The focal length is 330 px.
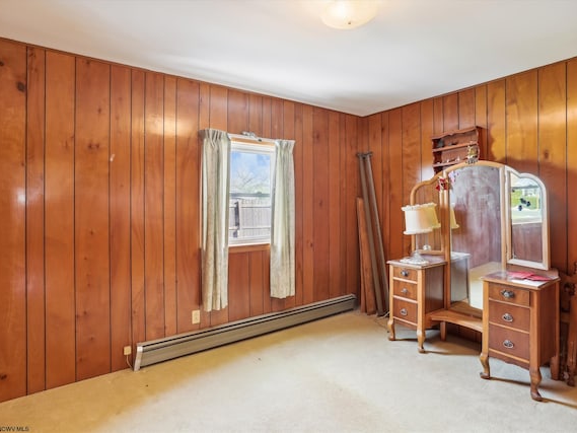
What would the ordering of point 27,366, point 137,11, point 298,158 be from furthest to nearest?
point 298,158
point 27,366
point 137,11

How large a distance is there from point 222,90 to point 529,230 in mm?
2870

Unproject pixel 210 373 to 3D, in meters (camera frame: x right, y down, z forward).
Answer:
(-0.60, 1.20, 2.51)

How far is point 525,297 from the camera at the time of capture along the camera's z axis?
7.46 feet

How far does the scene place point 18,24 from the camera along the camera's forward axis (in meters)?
1.99

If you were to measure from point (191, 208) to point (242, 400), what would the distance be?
1.58m

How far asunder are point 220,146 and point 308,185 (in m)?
1.15

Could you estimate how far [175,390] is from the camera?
228cm

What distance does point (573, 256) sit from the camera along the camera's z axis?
8.29 ft

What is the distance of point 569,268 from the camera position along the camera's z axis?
255cm

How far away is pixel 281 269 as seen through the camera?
334cm

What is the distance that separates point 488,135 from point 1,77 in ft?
12.5

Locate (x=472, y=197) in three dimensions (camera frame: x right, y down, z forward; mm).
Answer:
(1665, -175, 2992)

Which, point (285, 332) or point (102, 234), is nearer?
point (102, 234)

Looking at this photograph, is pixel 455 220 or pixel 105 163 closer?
pixel 105 163

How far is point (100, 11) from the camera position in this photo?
1857 millimetres

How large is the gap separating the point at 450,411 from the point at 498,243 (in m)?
1.44

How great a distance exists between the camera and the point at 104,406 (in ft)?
6.92

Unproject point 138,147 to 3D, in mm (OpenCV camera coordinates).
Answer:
(-1211, -556, 2635)

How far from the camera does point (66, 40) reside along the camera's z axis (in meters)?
2.17

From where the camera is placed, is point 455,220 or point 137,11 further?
point 455,220

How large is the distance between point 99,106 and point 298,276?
2.43m

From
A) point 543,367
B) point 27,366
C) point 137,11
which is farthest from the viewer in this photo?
point 543,367
